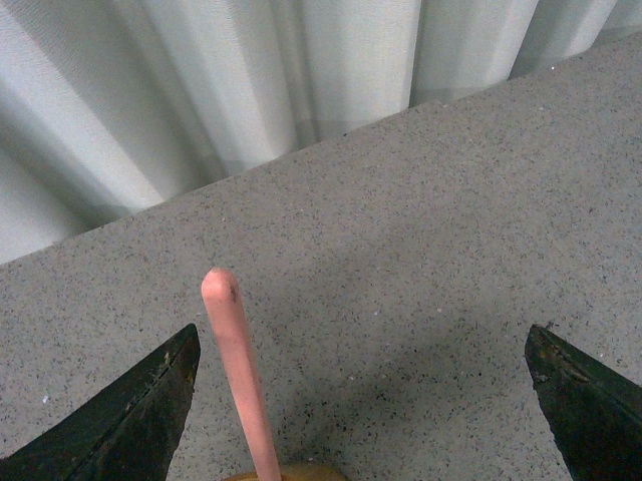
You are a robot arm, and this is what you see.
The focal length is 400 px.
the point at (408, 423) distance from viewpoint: 26 cm
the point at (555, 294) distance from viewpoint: 30 cm
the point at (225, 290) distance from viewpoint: 9 cm
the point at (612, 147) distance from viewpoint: 35 cm
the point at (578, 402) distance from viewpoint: 8 cm
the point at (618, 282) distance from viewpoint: 30 cm
